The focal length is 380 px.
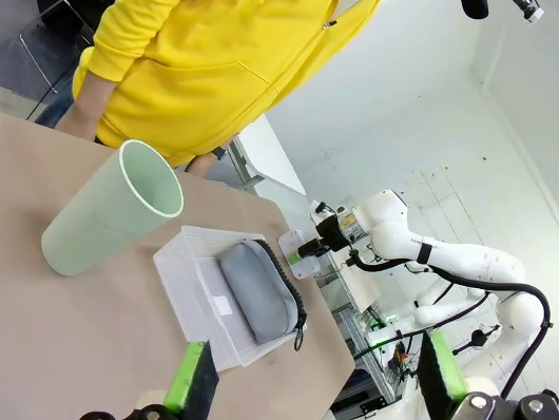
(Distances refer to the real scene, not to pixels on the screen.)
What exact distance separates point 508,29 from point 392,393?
2.438 m

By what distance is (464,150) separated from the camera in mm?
3085

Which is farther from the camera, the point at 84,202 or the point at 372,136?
the point at 372,136

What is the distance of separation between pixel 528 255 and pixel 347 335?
1.897m

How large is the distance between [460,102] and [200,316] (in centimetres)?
335.9

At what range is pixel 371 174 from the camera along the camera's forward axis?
3.464m

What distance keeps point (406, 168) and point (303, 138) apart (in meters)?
0.970

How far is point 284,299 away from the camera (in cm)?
67.8

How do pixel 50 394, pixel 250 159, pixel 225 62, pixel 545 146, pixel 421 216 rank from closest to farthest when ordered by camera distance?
1. pixel 50 394
2. pixel 225 62
3. pixel 250 159
4. pixel 545 146
5. pixel 421 216

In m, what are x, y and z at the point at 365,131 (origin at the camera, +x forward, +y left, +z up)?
(3.530, -0.814, 0.752)

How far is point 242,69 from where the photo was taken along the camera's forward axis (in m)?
0.666

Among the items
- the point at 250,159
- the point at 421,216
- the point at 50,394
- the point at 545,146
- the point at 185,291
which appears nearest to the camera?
the point at 50,394

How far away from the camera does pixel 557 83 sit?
1.877m

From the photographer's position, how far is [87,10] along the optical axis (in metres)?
1.508

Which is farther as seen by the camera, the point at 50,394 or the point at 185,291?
the point at 185,291

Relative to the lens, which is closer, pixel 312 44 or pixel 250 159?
pixel 312 44

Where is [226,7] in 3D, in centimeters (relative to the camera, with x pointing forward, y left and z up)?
(57.7, 9.0, 33.9)

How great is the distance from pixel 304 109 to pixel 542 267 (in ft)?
7.818

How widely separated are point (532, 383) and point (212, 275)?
3273 mm

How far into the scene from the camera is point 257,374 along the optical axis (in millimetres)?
630

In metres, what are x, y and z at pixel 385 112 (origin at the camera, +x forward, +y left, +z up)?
(3.328, -0.961, 0.897)

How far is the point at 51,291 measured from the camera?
1.180 feet

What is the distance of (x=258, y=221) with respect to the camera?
1.024 meters
